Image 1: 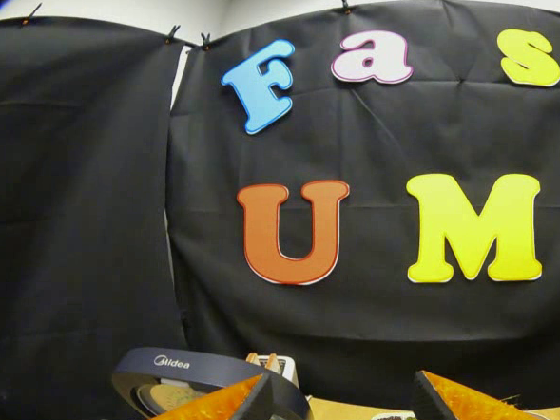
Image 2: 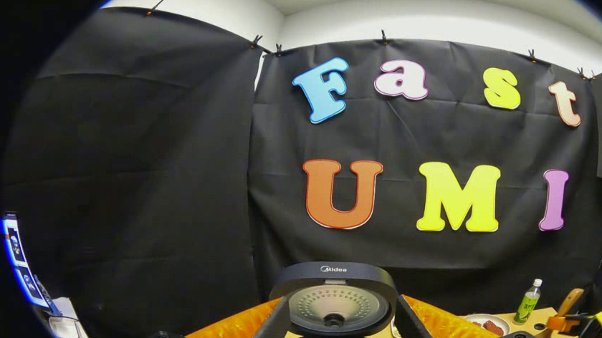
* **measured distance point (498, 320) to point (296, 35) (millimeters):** 1723
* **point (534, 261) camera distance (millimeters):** 467
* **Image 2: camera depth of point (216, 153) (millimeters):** 876
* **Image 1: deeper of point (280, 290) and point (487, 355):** point (280, 290)
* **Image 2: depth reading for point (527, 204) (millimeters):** 528
